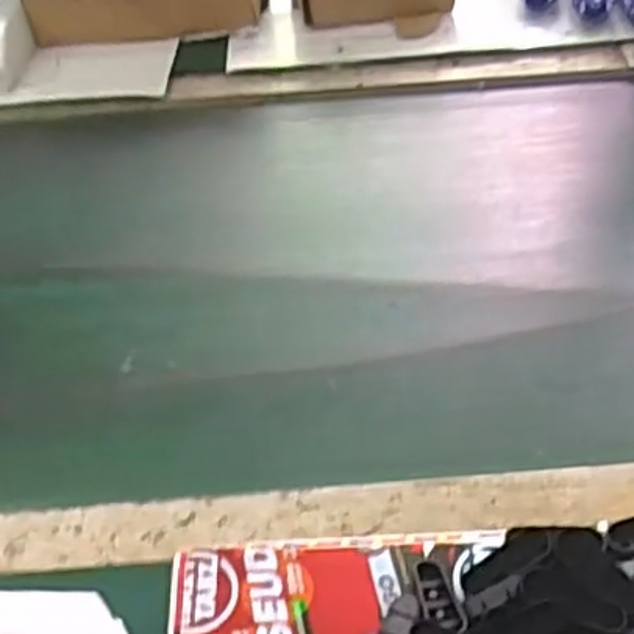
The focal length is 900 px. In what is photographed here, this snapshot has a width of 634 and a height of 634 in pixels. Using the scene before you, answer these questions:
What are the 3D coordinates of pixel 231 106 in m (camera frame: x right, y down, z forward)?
(-0.073, -0.182, 0.800)

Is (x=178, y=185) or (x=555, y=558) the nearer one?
(x=555, y=558)

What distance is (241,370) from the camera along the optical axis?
0.561 meters

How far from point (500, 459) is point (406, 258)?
18.5 cm

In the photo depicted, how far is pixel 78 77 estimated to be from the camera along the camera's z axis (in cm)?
82.1

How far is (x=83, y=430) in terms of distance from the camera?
0.529 metres

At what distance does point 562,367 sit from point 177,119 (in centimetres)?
42.5

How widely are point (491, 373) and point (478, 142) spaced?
25.8cm

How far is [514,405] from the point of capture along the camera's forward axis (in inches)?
20.43

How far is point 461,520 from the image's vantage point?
0.462 meters

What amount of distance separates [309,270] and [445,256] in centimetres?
9.7

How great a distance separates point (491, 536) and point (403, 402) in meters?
0.118

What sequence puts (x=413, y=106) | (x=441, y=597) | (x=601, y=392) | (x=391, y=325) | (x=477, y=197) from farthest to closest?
(x=413, y=106)
(x=477, y=197)
(x=391, y=325)
(x=601, y=392)
(x=441, y=597)

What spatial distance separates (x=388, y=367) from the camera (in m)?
0.552

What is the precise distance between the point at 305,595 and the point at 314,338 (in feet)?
0.652

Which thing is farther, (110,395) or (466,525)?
(110,395)

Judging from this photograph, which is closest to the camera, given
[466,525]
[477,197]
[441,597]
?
[441,597]

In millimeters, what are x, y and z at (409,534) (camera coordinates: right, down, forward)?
(46, 109, 445)

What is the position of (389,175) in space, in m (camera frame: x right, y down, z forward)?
(0.056, -0.108, 0.697)

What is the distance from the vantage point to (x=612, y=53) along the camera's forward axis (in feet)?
2.607

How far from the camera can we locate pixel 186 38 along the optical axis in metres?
0.852

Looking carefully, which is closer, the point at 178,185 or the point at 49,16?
the point at 178,185

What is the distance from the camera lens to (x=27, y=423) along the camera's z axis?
53.5 cm
